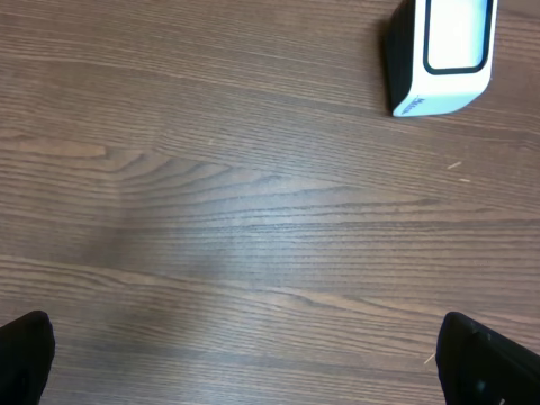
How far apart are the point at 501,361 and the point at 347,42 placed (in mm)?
428

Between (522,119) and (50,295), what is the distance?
57.8 cm

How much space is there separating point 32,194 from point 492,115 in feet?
1.749

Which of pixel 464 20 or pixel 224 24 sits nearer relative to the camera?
pixel 464 20

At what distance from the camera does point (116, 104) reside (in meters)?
0.376

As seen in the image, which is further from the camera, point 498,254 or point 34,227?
point 498,254

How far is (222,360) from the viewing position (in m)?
0.368

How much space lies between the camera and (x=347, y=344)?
39.6cm

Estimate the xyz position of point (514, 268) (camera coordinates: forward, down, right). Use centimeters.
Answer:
(44.8, 7.7, 28.5)

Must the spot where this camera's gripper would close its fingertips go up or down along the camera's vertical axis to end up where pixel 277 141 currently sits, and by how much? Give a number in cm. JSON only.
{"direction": "up", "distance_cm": 10.2}

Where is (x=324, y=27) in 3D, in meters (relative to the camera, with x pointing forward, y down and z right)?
(0.435, -0.206, 0.063)

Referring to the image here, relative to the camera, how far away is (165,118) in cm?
38.5

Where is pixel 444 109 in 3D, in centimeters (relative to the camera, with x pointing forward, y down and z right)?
(43.5, -10.7, 20.0)

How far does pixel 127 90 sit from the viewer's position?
14.96 inches

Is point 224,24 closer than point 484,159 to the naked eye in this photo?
Yes

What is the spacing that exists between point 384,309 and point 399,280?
37 millimetres

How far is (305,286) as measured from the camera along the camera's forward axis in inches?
15.54

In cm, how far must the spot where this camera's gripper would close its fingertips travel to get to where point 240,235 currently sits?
29.3

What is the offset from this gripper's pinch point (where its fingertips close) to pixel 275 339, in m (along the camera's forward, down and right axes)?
(0.287, 0.109, 0.013)

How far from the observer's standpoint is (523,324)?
0.442m

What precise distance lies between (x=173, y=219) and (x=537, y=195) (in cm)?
43.3

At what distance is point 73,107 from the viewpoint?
1.202 ft

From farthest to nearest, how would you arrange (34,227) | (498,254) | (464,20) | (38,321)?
(498,254), (464,20), (34,227), (38,321)

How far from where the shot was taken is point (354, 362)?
0.396 m

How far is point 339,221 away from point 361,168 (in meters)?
0.067

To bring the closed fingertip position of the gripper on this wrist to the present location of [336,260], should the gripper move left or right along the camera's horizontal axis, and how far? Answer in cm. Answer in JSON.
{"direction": "right", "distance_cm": 8.0}

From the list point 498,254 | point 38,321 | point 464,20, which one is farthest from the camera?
point 498,254
